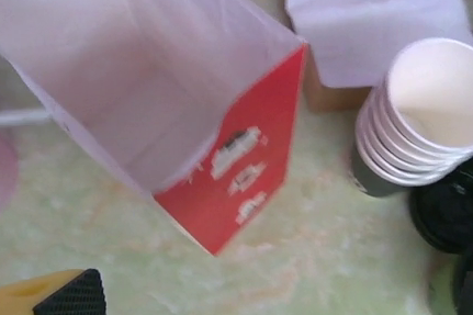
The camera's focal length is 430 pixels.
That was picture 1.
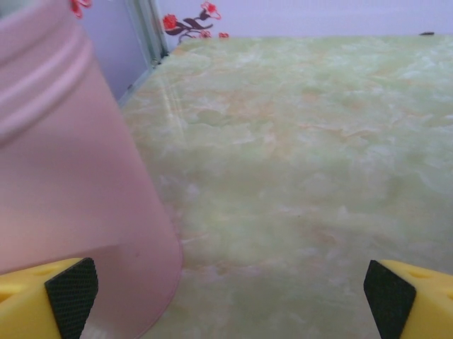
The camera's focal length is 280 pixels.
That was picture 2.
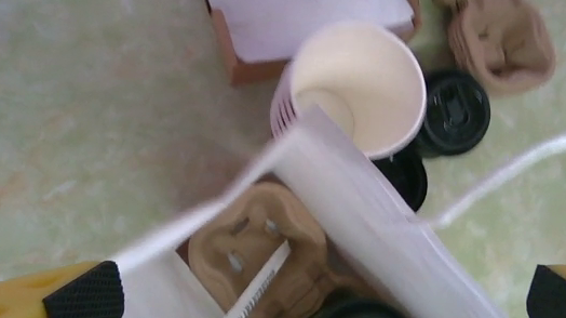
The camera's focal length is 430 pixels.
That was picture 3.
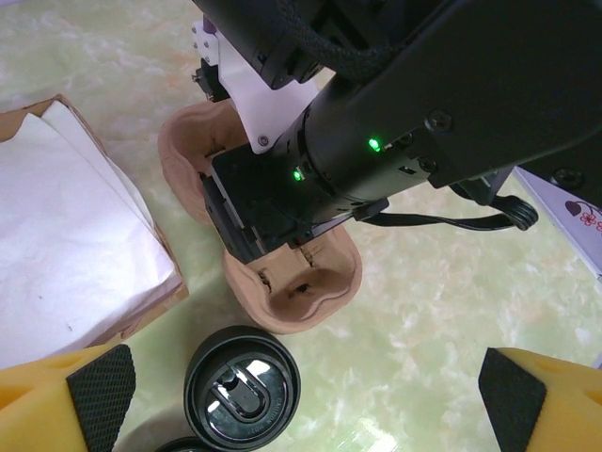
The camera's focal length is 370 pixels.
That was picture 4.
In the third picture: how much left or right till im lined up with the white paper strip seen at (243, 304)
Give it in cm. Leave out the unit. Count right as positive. -4.9
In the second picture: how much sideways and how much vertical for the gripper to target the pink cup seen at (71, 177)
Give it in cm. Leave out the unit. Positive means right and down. -5.0, -2.8
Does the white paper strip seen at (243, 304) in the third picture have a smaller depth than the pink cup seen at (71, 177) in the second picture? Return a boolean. False
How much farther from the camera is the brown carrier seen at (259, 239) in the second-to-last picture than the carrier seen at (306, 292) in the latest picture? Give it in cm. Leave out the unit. 7.2
